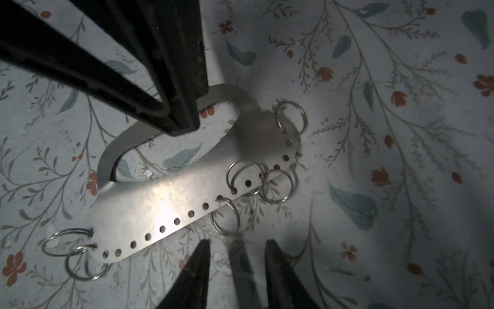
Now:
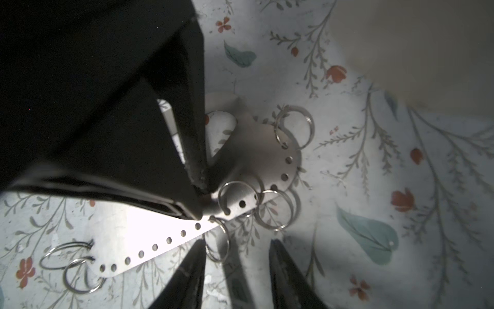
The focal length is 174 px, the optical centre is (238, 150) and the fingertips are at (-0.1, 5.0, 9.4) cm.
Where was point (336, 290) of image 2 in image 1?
[330, 255]
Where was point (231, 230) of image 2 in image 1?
[238, 209]
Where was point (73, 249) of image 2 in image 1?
[73, 239]
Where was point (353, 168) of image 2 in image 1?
[341, 152]
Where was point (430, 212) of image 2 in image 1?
[400, 185]
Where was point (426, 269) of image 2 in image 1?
[399, 231]
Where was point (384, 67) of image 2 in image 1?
[362, 70]
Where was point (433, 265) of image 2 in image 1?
[404, 227]
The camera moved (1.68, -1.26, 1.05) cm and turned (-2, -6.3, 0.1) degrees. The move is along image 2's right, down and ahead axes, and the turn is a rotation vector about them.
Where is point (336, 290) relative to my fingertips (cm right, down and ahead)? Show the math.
In image 1: (330, 255)
Lens distortion: small
Corrected for the turn = (330, 255) rotated by (2, 6.3, -0.1) degrees = (354, 253)
Parallax in y = 253 - 290 = -37 px
Pixels from centre = 253 - 150 = 103 px
Depth = (focal length × move down - pixels from centre × move ahead) / parallax = (174 × (-1.26) - 103 × 1.05) / (-37) = (-219.24 - 108.15) / (-37) = -327.39 / (-37) = 8.8 cm
Right of the camera ≈ 5.0 cm
Down from the camera ≈ 6.7 cm
From the fingertips = (right, down, depth) - fingertips = (5.0, 6.7, 8.8) - (-0.1, 5.0, 9.4) = (5.1, 1.7, -0.6) cm
Would the fingertips close on that exact spot? no
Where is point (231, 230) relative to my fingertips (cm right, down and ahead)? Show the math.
In image 1: (238, 209)
Lens distortion: small
Corrected for the turn = (238, 209) rotated by (2, 6.3, -0.1) degrees = (257, 203)
Parallax in y = 203 - 230 = -27 px
Pixels from centre = 203 - 150 = 53 px
Depth = (focal length × move down - pixels from centre × move ahead) / parallax = (174 × (-1.26) - 53 × 1.05) / (-27) = (-219.24 - 55.65) / (-27) = -274.89 / (-27) = 10.2 cm
Right of the camera ≈ -0.4 cm
Down from the camera ≈ 4.4 cm
From the fingertips = (right, down, depth) - fingertips = (-0.4, 4.4, 10.2) - (-0.1, 5.0, 9.4) = (-0.3, -0.6, 0.8) cm
Would the fingertips close on that exact spot? maybe
